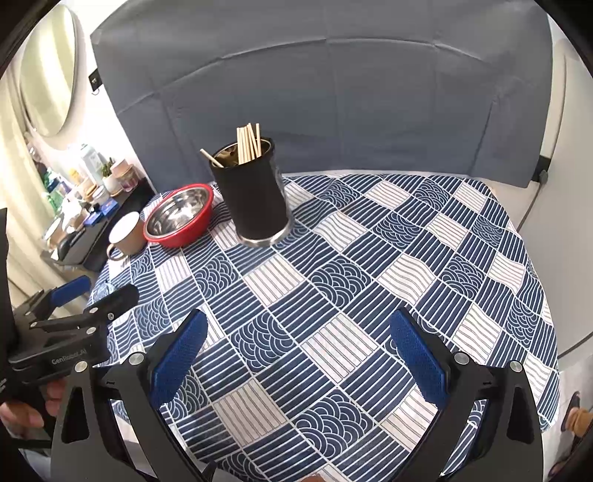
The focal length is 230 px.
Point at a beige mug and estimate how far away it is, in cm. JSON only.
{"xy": [126, 236], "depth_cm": 41.3}
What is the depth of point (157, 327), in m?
0.33
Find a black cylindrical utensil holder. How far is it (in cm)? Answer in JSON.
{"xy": [252, 190], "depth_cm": 33.4}
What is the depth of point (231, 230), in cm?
45.5
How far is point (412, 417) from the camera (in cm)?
19.0
